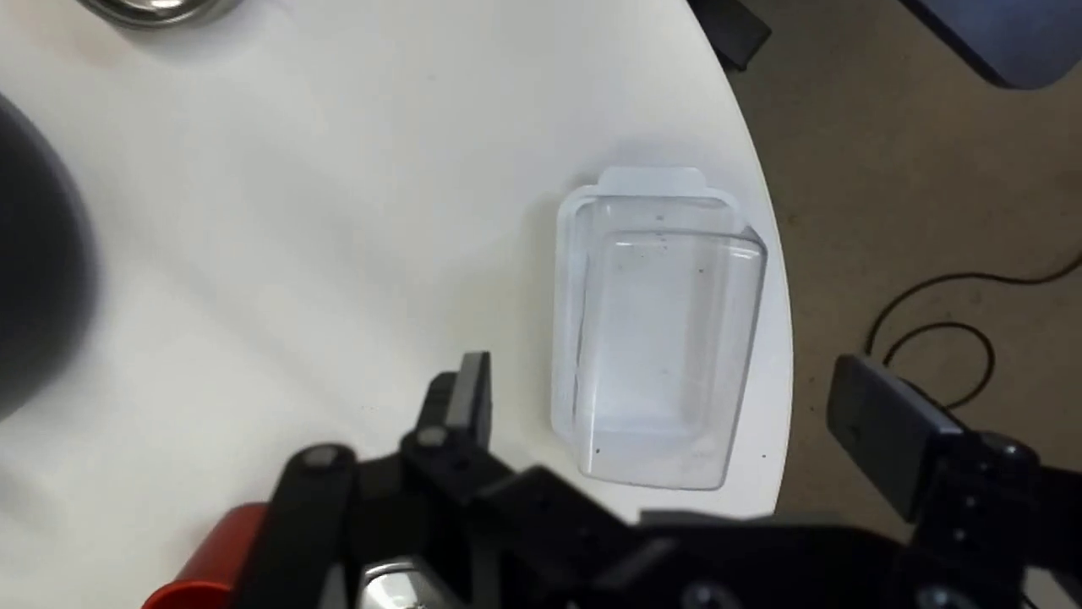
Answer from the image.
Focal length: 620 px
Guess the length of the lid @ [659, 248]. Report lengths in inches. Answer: About 7.7 inches.
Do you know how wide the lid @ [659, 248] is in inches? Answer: About 4.7 inches.
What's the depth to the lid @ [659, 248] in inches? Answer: About 13.9 inches.
